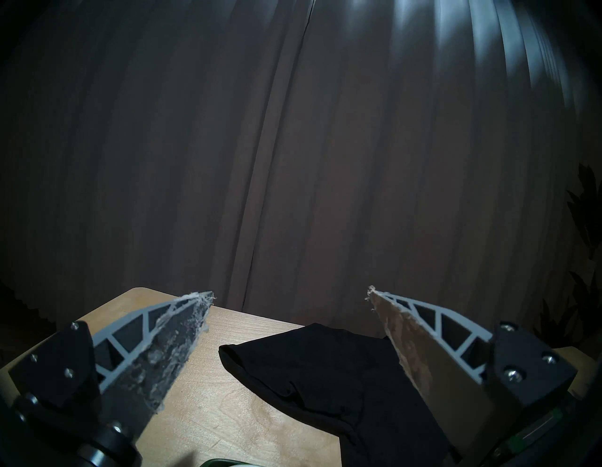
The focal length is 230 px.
[request] Assess if pixel [319, 405] is at a larger distance from the camera than pixel [267, 145]. (yes/no)
[reply] no
[request] Find the distance between pixel [254, 245] and the camera.
[reply] 0.953 metres
[request] pixel [208, 333] or pixel [437, 241] nearer to camera
[reply] pixel [208, 333]
[request] Depth to pixel [401, 287], please.
[reply] 1.036 metres
[request] What distance separates pixel [119, 101] from the camera?
[reply] 0.847 metres
